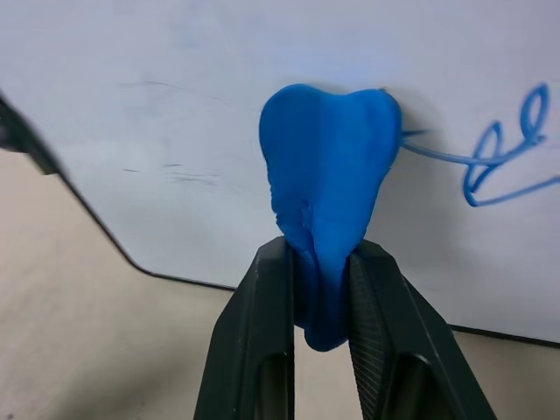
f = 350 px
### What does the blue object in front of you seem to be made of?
Soft fabric

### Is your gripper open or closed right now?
Closed on a blue object

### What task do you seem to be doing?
I seem to be wiping blue scribbles off a whiteboard with a blue cloth.

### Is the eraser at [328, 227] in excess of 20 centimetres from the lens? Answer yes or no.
No

